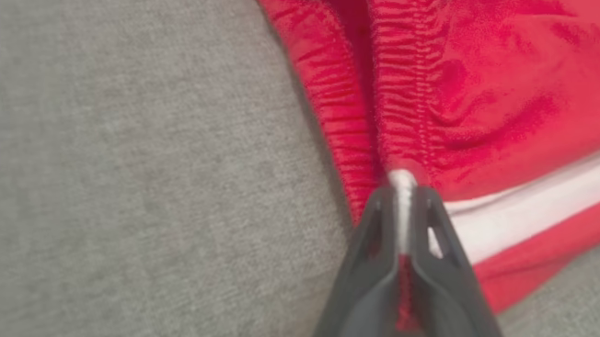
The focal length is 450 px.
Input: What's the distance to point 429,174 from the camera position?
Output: 0.110 metres
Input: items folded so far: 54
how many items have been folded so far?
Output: 54 items have been folded so far.
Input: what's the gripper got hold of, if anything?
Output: the edge of a garment
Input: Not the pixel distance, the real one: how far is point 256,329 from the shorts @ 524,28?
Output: 0.123 metres
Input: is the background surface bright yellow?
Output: no, it's grey
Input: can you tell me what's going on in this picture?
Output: a dark gripper is pinching the edge of a red garment with a white stripe and a gathered band, lying on a grey fabric-like surface.
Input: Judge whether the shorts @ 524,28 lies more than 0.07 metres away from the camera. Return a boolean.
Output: True
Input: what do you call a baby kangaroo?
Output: a baby kangaroo is called a joey.
